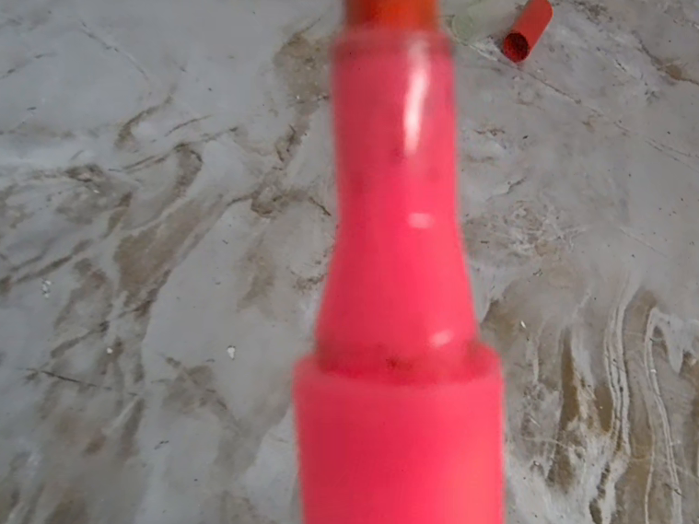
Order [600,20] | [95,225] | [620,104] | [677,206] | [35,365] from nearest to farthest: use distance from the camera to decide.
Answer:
[35,365]
[95,225]
[677,206]
[620,104]
[600,20]

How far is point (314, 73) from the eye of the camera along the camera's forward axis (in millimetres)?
297

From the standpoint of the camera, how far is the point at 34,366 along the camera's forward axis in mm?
196

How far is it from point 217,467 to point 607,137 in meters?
0.26

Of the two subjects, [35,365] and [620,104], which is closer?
[35,365]

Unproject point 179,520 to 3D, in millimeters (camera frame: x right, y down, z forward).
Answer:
(-48, 71, 180)

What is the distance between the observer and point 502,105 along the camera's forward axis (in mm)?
319

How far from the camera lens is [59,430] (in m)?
0.19

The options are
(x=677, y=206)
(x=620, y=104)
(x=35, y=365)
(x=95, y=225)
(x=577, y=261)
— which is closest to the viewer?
(x=35, y=365)

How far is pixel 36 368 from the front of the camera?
19.7 cm

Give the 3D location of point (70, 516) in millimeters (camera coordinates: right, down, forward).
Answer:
(-76, 66, 175)

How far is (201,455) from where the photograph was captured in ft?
0.63

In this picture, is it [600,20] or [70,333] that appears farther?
[600,20]

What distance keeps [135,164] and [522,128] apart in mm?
179

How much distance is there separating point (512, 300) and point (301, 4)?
0.552 feet

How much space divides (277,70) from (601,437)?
0.656 feet

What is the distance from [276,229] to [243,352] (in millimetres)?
50

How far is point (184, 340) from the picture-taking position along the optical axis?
0.21 metres

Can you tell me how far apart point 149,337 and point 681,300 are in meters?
0.23

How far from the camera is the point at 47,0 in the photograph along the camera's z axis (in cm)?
28.0

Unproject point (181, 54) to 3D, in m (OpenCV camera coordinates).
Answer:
(-0.066, -0.077, 0.282)

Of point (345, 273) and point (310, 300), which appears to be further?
point (310, 300)

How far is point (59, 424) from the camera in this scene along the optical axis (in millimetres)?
188
